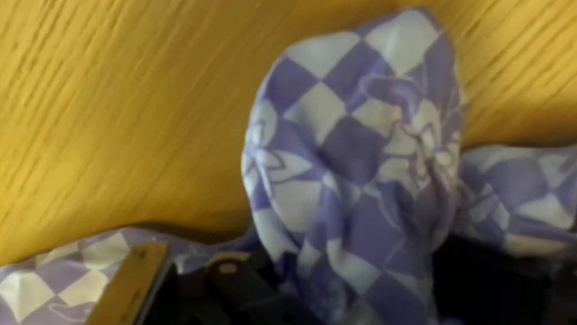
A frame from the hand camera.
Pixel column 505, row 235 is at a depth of 135 mm.
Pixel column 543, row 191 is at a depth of 132 mm.
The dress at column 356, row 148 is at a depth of 129 mm.
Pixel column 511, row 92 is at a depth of 143 mm.
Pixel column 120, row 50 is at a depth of 150 mm.
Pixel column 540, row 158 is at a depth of 137 mm.
